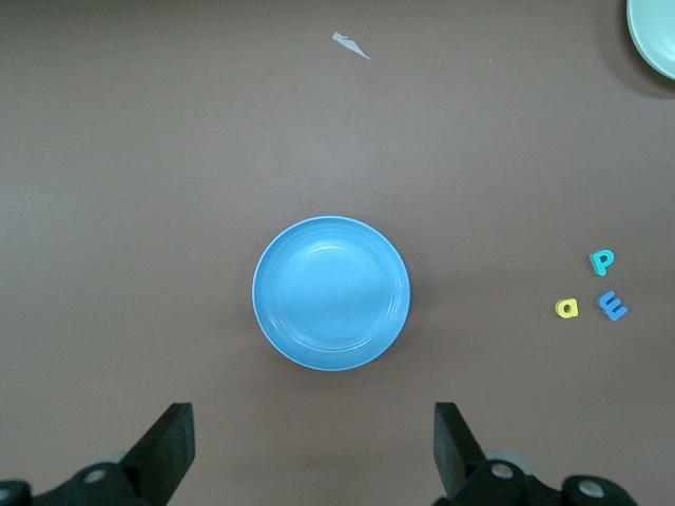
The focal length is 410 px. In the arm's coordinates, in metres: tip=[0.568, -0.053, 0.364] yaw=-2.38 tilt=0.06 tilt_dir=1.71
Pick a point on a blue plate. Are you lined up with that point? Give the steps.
Blue plate: pixel (331, 285)
Spot straight below the gripper: (342, 268)
Offset right in the image ≈ -0.014 m
Offset up in the image ≈ -0.022 m
Image right, in the arm's axes = (cos(yaw), sin(yaw)) = (cos(-2.38), sin(-2.38)) = (-0.724, -0.690)
Image up, in the arm's axes = (-sin(yaw), cos(yaw)) = (0.690, -0.724)
Move = offset right · image right + offset up · image up = -0.014 · (-0.724, -0.690) + (-0.022) · (0.690, -0.724) = (-0.005, 0.026) m
New position = tip + move = (0.568, -0.053) + (-0.005, 0.026) = (0.563, -0.027) m
Distance to move = √((-0.005)² + 0.026²) = 0.026 m
Lined up (within 0.02 m)? 0.026 ≥ 0.02, so no
